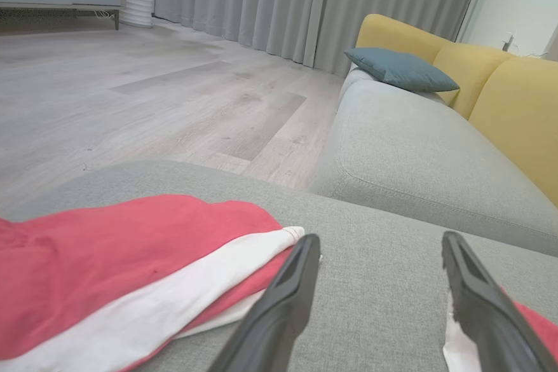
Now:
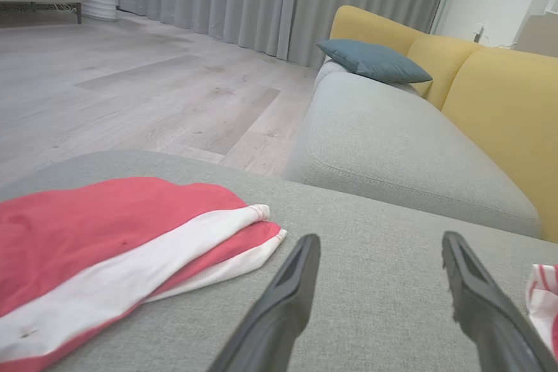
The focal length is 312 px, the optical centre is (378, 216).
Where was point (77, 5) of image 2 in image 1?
[115, 12]
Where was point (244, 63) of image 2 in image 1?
[272, 70]
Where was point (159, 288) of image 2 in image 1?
[190, 324]
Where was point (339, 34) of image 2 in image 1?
[366, 42]
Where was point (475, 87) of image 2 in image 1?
[506, 97]
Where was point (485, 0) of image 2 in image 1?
[515, 9]
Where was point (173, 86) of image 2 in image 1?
[203, 92]
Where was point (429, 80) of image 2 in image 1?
[456, 89]
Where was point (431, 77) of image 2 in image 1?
[459, 86]
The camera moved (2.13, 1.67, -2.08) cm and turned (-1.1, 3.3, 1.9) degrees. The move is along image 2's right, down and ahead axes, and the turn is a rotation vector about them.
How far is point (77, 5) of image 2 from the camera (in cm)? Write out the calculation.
Match in image 1: (115, 12)
Lens distortion: too large to triangulate
Estimated depth ≈ 202.9 cm
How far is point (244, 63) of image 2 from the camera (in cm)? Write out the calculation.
Match in image 1: (272, 70)
Lens distortion: small
With the camera's turn undone = (272, 70) rotated by (1.1, -3.3, -1.9) degrees = (245, 63)
Parallax in x = 245 - 244 = 1 px, too small to triangulate
Estimated depth ≈ 251.8 cm
